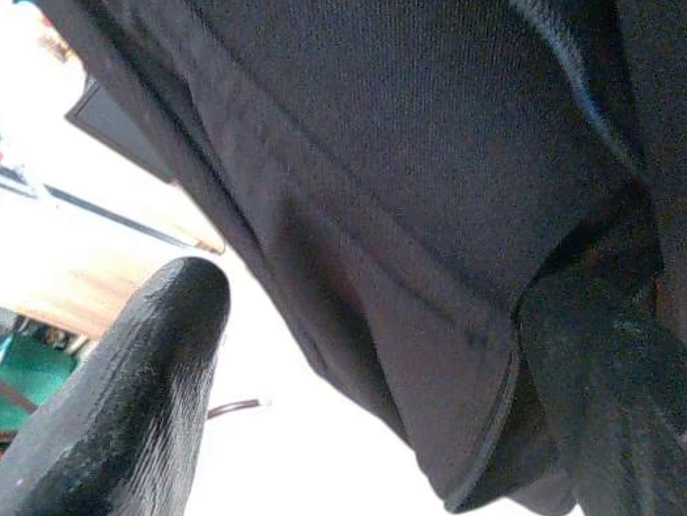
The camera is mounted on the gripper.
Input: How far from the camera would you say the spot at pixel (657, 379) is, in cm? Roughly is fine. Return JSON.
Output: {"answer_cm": 6}
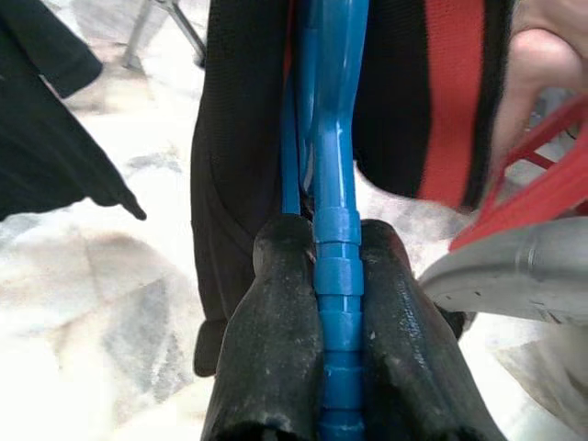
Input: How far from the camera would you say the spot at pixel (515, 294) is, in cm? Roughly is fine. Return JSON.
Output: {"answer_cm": 35}
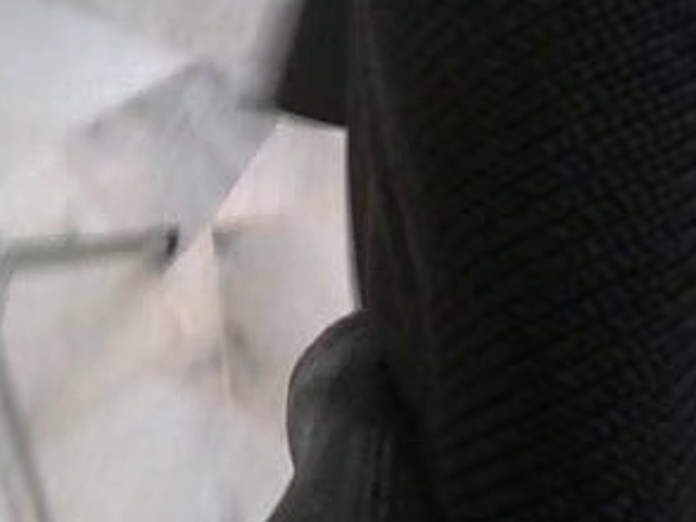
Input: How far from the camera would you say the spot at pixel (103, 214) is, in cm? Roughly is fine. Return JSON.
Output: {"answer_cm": 97}
